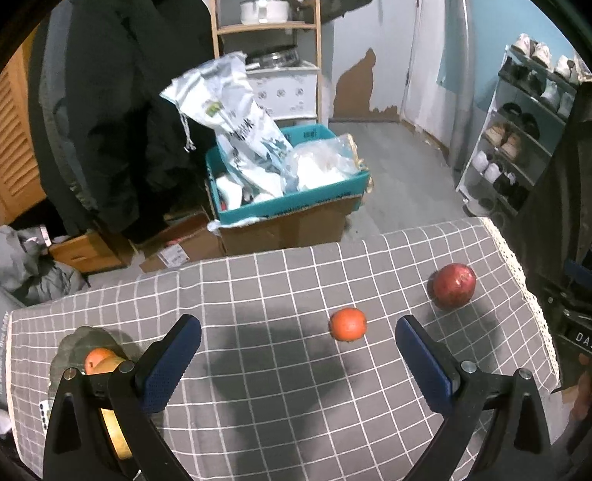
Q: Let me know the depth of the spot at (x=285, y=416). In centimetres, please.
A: around 21.7 cm
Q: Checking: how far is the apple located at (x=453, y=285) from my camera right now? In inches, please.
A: around 10.7 in
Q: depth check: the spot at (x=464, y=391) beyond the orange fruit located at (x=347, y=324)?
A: nope
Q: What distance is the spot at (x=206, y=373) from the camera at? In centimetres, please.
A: around 23.3 cm
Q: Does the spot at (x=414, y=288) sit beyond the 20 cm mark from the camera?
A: yep
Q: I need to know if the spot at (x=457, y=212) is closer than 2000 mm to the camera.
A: yep
